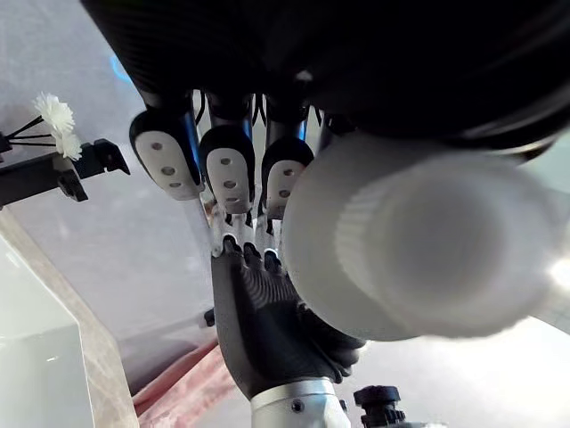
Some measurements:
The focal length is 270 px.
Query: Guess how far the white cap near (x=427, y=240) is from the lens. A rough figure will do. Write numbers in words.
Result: six centimetres
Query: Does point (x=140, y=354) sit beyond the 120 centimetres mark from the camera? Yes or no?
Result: no
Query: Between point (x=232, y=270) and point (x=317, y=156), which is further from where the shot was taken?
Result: point (x=232, y=270)
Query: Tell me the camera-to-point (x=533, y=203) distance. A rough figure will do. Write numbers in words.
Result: five centimetres
